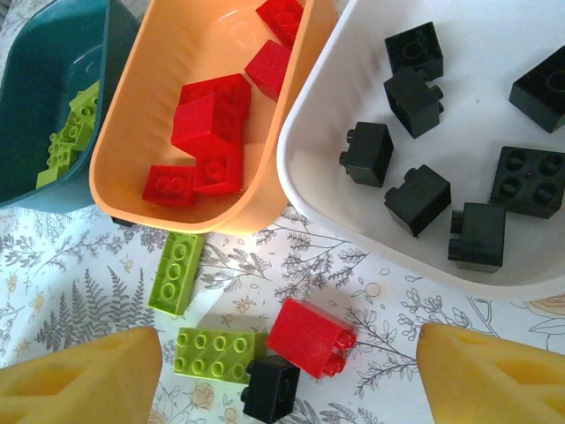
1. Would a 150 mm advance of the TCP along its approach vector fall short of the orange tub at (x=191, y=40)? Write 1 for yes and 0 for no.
1
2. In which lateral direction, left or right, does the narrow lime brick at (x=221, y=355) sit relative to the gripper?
left
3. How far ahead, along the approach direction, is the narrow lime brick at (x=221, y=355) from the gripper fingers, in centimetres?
9.8
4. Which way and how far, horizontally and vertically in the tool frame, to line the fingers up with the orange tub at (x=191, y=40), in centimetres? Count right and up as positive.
(-9.0, 8.2)
